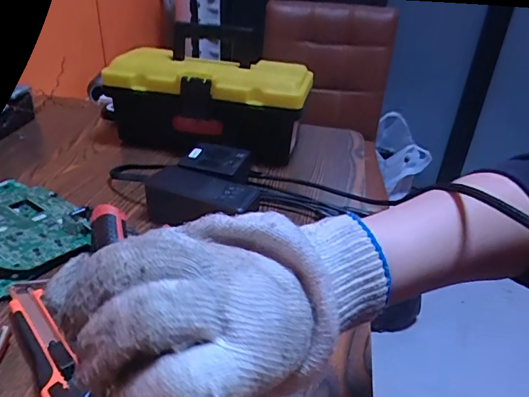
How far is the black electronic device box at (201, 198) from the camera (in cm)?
52.5
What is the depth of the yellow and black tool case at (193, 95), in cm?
67.7
